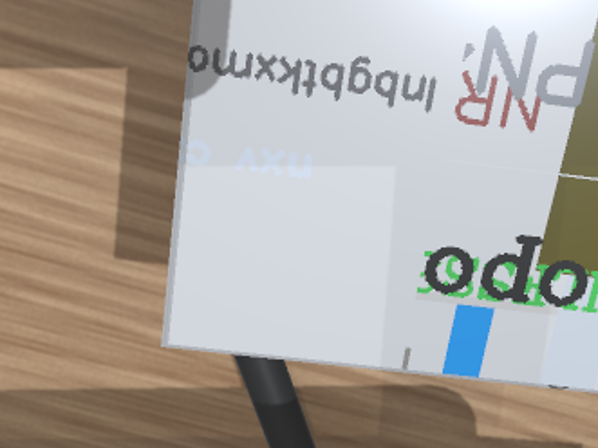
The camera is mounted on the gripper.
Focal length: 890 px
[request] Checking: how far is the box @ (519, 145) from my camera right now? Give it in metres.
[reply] 0.091 m
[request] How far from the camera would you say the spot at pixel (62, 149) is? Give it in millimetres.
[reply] 126 mm
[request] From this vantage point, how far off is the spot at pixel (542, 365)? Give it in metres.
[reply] 0.099 m
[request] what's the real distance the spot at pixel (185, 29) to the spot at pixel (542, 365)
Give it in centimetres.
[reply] 6.4 cm
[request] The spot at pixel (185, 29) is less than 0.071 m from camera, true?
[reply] no
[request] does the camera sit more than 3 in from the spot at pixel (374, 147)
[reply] yes
